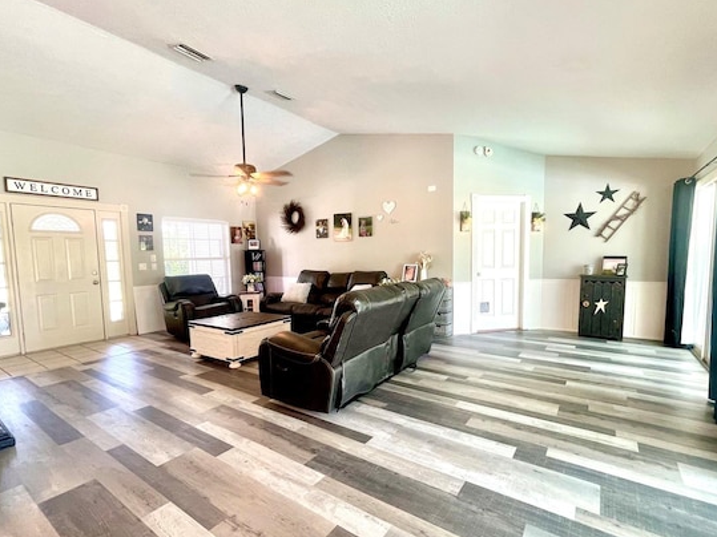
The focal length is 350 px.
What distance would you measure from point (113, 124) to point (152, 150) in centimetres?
90

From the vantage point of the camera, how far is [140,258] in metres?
6.00

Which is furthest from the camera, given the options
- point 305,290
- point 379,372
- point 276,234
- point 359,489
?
point 276,234

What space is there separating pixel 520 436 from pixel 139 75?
16.9 feet

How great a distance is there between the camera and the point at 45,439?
2.58m

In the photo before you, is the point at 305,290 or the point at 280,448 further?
the point at 305,290

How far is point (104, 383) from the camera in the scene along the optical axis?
3669 millimetres

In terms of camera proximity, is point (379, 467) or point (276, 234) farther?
point (276, 234)

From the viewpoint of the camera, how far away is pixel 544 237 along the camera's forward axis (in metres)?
5.65

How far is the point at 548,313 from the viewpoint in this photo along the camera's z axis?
18.6ft

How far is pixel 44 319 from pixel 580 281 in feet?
26.0

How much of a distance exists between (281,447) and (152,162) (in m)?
5.63

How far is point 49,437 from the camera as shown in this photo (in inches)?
103

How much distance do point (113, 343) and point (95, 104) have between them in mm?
3297

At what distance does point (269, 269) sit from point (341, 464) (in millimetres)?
5882

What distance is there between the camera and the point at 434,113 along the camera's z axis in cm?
446

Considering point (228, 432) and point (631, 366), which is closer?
point (228, 432)

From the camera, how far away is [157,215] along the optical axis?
20.4 feet

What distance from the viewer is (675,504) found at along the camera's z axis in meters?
1.78

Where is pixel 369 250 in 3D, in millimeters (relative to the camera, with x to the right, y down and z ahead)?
(194, -300, 6131)

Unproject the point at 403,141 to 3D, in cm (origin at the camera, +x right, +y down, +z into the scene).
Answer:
(73, -202, 569)

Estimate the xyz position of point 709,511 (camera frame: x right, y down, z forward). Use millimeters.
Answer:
(1830, 1266, 1730)

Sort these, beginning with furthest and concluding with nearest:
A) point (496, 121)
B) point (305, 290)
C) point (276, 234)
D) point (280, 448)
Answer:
point (276, 234) > point (305, 290) > point (496, 121) > point (280, 448)
